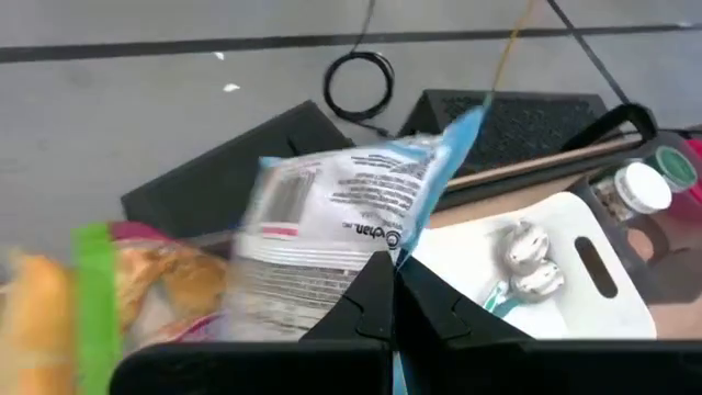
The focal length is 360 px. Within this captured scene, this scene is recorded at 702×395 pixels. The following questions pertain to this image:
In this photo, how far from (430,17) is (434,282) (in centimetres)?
225.2

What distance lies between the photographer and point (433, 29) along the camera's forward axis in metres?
1.978

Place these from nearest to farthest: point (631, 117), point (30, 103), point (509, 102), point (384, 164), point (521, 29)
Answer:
point (384, 164) → point (631, 117) → point (509, 102) → point (30, 103) → point (521, 29)

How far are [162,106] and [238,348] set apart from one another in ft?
4.880

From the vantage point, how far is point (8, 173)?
1.060m

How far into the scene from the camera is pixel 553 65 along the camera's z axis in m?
2.138

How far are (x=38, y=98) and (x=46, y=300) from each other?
1.461m

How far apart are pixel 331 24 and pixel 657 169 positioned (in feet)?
5.558

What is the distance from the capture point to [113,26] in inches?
54.72

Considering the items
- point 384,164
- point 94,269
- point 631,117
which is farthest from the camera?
point 631,117

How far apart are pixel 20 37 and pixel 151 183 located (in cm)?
114.4

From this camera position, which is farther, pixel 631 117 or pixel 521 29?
pixel 521 29

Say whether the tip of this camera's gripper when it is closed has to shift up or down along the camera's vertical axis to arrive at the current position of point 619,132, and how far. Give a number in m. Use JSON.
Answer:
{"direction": "up", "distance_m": 0.123}

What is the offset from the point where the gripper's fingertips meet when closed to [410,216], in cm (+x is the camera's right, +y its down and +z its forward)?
(0.8, -1.4, 0.1)

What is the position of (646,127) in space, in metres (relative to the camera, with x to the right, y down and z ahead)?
(0.410, -0.103, 0.491)

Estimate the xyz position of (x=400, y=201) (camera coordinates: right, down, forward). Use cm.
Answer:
(1.5, 0.0, 11.4)

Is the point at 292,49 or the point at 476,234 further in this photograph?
the point at 292,49

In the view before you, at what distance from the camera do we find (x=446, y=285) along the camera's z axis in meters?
0.080

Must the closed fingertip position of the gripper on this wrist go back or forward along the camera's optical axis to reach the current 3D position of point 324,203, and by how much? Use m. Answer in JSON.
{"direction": "forward", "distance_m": 0.022}

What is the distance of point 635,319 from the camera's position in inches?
11.50

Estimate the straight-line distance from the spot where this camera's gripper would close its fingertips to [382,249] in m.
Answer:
0.005

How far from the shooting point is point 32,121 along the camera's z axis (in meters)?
1.146

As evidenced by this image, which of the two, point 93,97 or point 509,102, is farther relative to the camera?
point 93,97

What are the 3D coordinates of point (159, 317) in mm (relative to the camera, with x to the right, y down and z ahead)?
(-91, 54, 165)

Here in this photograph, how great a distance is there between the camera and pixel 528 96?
37.92 inches

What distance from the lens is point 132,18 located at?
4.701 feet

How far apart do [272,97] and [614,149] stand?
49.41 inches
